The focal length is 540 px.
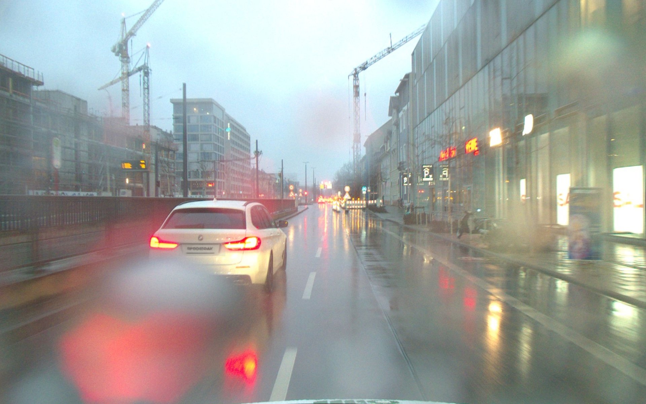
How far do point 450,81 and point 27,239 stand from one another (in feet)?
131

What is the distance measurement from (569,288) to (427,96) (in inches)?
1696

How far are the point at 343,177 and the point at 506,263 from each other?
4813 cm

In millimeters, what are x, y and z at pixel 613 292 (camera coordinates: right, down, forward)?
(4893, 1530, 9303)

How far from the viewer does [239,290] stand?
7172 mm

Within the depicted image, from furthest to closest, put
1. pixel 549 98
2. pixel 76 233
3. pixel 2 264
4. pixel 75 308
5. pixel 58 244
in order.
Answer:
pixel 549 98
pixel 76 233
pixel 58 244
pixel 75 308
pixel 2 264

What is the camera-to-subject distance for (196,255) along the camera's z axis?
720 centimetres

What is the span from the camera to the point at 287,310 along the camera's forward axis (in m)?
7.37

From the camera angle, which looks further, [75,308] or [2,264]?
[75,308]

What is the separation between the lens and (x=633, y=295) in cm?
905

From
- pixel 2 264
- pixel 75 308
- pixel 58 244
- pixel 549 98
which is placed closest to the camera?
pixel 2 264

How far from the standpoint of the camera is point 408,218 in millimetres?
36454

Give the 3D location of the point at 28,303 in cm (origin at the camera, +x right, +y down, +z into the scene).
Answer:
(-368, 122, 666)

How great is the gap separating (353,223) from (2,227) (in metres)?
71.8

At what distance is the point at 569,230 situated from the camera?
41.0 ft

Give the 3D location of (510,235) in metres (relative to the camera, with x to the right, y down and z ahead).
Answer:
(5.50, 1.05, 16.36)

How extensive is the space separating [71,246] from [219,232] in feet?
8.80

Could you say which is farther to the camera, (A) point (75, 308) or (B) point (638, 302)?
(B) point (638, 302)

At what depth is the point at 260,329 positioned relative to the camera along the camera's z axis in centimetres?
713

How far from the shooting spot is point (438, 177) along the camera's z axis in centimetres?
4933

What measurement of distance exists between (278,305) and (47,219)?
3.41m

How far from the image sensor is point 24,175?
4719 cm

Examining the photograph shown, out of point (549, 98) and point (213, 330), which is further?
point (549, 98)
